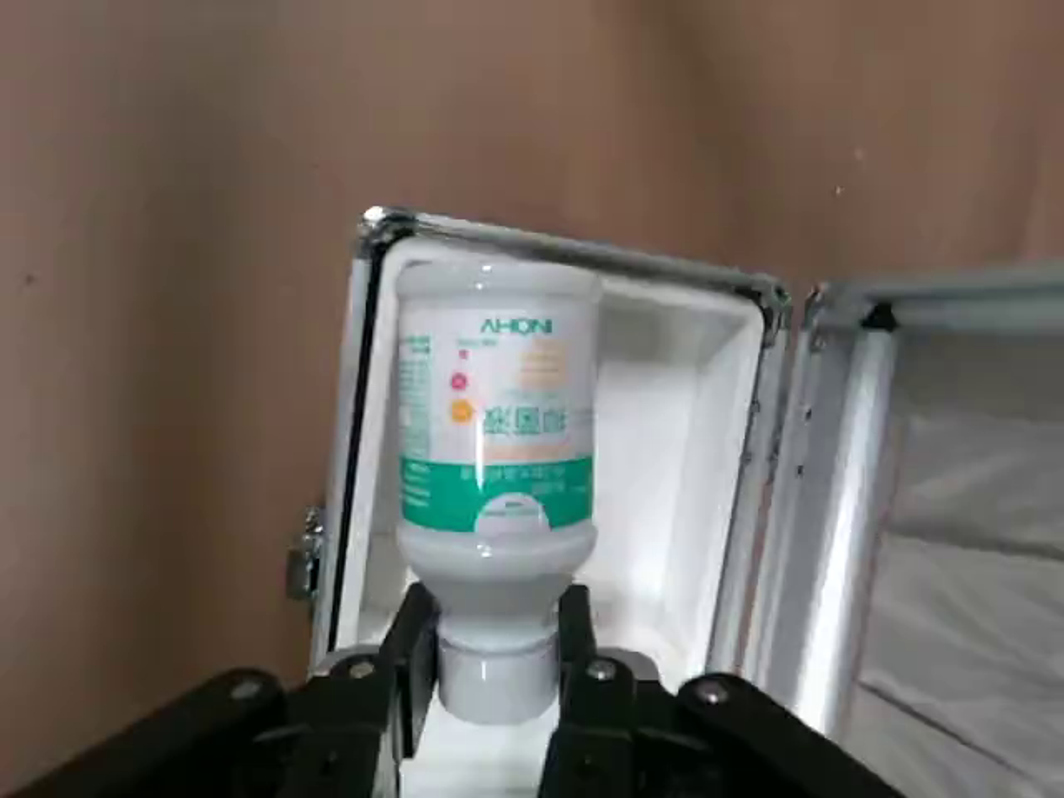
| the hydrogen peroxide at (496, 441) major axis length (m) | 0.097 |
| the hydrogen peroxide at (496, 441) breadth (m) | 0.041 |
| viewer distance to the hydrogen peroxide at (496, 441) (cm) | 12.8 |
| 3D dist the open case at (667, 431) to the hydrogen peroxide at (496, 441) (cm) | 16.7 |
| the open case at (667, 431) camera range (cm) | 28.1 |
